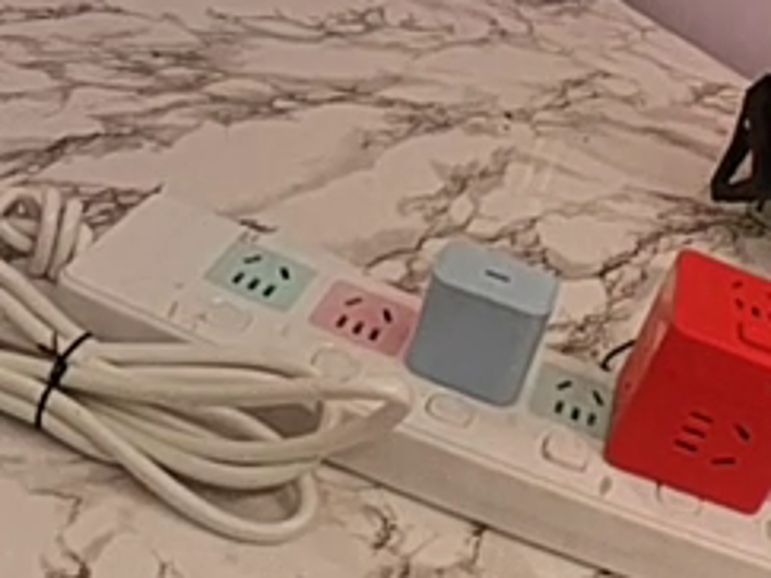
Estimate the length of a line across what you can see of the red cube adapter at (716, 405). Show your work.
True span ~ 7.7 cm
Opposite edges: (682, 490), (767, 285)
Apparent span = sqrt((767 - 682)**2 + (490 - 285)**2) = 222 px
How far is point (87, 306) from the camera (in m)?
0.358
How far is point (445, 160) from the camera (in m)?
0.595
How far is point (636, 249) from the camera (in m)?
0.567
